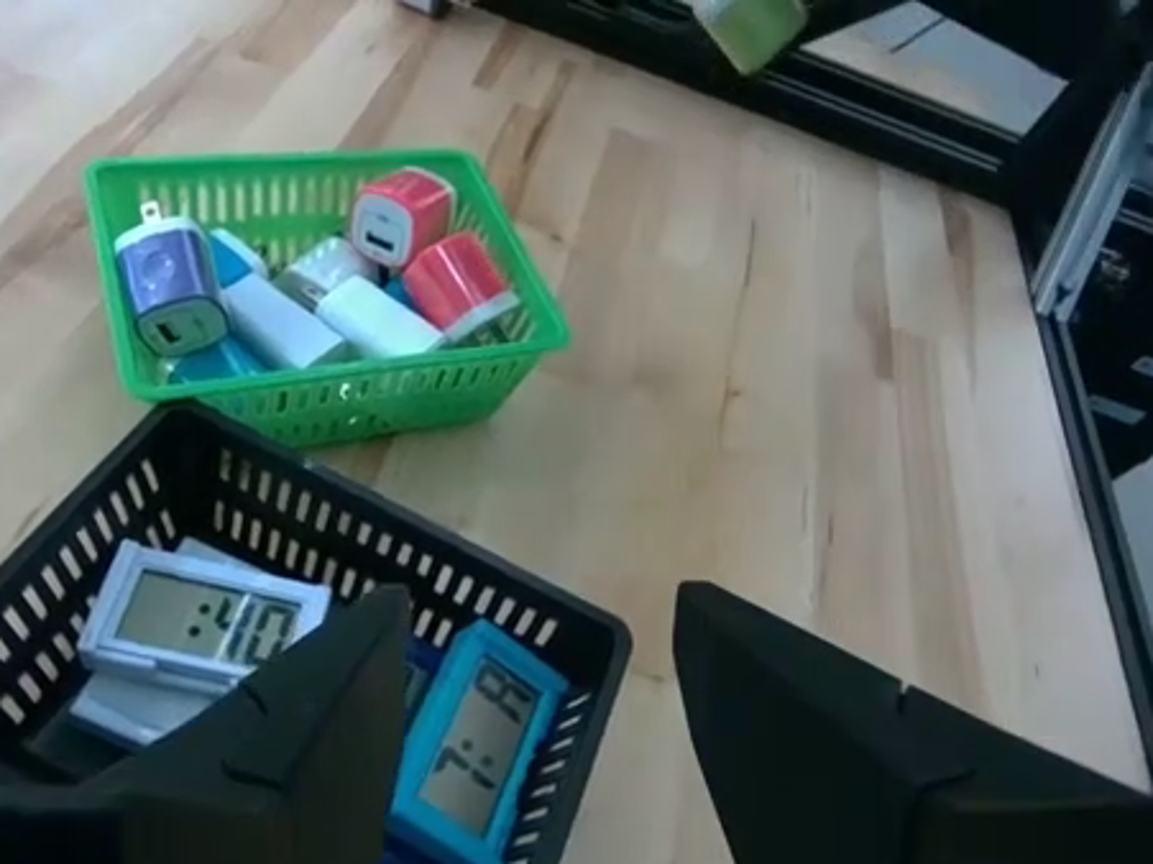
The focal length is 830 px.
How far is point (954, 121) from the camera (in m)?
0.570
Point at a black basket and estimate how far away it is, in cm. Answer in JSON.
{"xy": [200, 481], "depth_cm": 26.2}
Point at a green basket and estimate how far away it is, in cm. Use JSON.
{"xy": [274, 195], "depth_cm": 32.8}
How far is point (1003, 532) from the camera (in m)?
0.377
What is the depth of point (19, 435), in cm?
28.8
